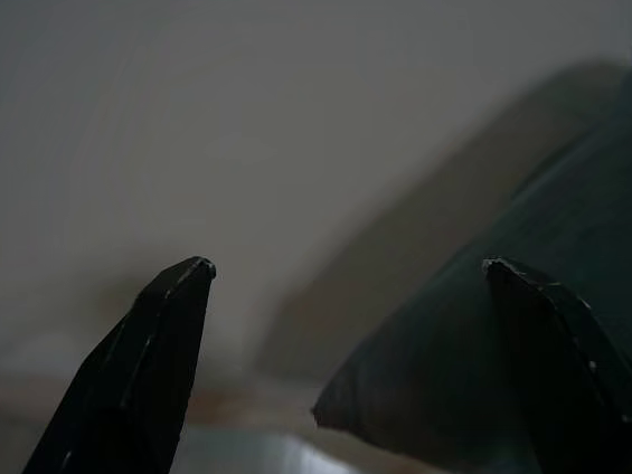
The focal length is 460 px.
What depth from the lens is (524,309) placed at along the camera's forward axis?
0.093 metres

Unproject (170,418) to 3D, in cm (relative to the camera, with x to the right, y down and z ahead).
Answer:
(-2.7, 3.4, 8.5)

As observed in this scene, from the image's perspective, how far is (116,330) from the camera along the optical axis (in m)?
0.081

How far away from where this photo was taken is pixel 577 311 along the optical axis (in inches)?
3.24

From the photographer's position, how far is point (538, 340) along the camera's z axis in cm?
8.7

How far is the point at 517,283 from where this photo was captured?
0.098 m

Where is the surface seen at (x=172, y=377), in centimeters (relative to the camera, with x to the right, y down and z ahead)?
(-2.7, 2.6, 8.6)

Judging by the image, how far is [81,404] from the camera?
67 millimetres

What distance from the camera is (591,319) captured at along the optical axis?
8.1cm

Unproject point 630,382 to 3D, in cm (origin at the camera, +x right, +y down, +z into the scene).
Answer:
(4.9, 2.3, 7.1)

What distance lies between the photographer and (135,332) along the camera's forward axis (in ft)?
0.255

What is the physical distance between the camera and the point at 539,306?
0.088 m
